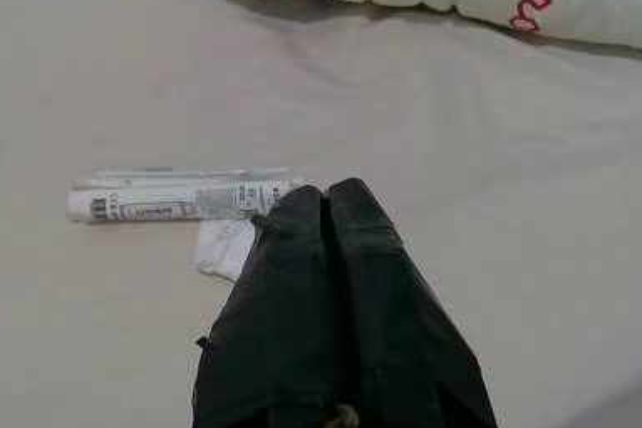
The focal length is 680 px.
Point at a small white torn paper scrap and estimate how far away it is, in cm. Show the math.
Pixel: (225, 240)
Opposite edges: (218, 276), (230, 220)
Apparent size = sqrt((230 - 218)^2 + (276 - 220)^2) = 57 px
True size: about 3.3 cm
Depth = focal length * true size / apparent size = 680 * 3.3 / 57 = 39.4 cm
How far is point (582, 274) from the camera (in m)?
0.351
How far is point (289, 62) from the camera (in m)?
0.466
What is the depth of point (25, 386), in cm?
35.1
